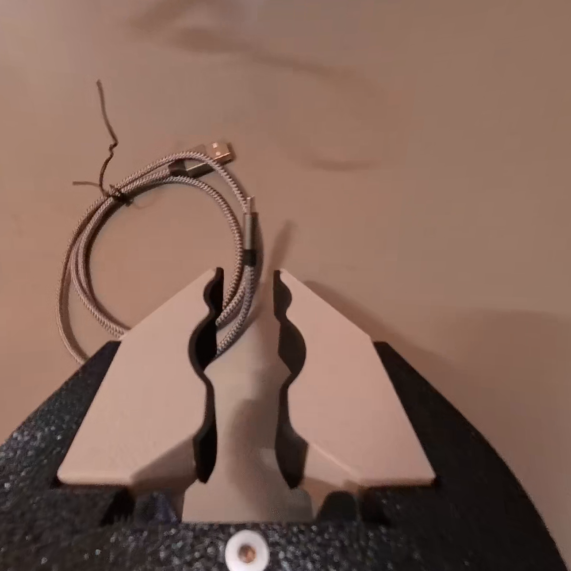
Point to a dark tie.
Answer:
[112,187]

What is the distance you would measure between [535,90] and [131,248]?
0.215 meters

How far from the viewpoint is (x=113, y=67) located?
23.3cm

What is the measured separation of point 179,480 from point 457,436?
0.184 feet

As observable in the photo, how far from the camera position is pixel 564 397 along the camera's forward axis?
15.1cm

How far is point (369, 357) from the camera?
0.092 meters

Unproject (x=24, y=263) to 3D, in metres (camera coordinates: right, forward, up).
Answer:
(-0.163, 0.205, 0.012)

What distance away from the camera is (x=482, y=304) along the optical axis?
165 millimetres

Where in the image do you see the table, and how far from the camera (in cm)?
[469, 207], 17.7 cm

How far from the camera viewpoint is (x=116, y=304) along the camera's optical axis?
19.0 centimetres

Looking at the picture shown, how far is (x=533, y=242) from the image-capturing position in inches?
6.65

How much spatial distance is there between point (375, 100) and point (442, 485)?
18.8 cm

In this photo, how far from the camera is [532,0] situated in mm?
199

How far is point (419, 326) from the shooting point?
166mm

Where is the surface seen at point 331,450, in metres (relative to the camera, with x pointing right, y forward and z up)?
(0.008, 0.067, -0.032)

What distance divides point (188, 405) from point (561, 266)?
0.547 feet
